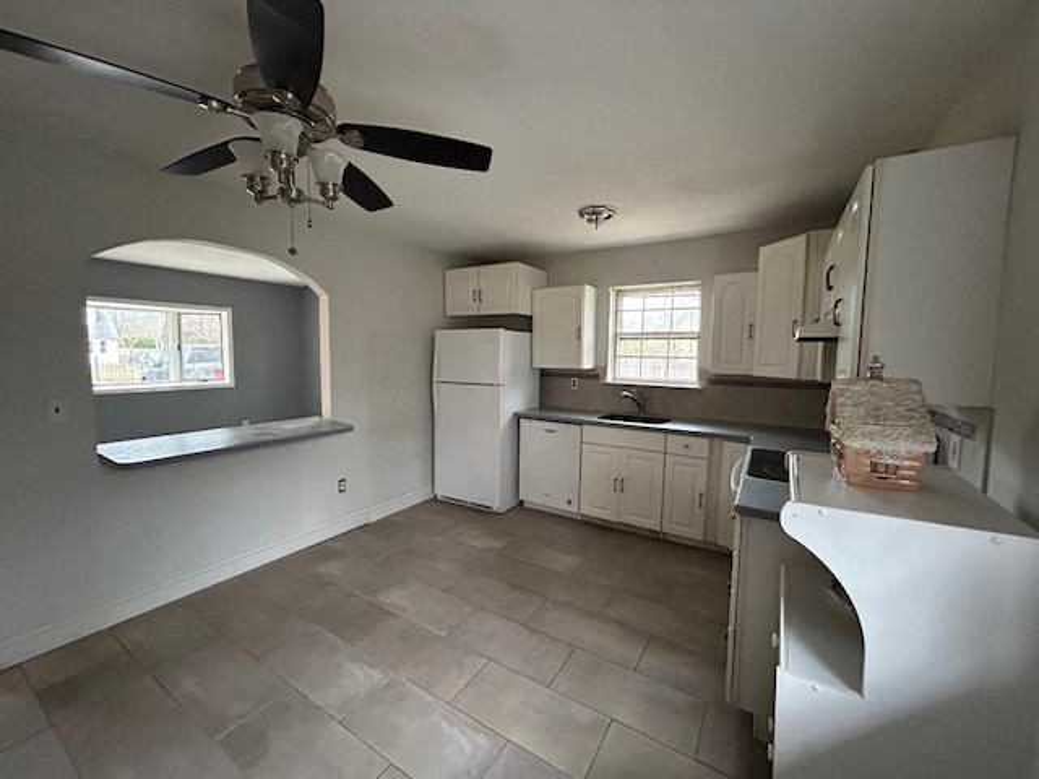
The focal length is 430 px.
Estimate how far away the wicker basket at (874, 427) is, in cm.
107.1
